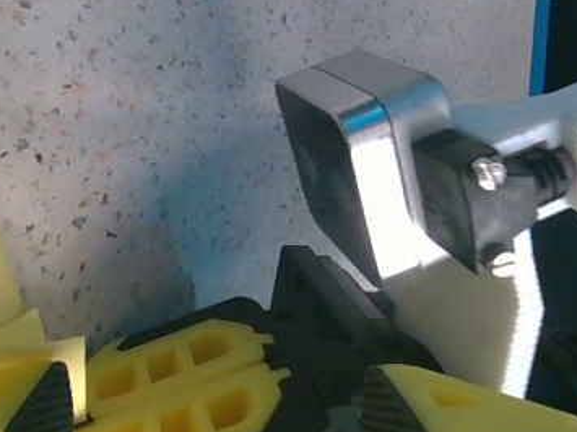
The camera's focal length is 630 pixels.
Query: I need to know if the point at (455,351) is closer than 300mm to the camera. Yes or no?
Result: Yes.
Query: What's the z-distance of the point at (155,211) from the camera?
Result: 180mm.
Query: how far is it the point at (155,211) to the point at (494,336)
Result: 93mm.
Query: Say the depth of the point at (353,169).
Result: 125mm.
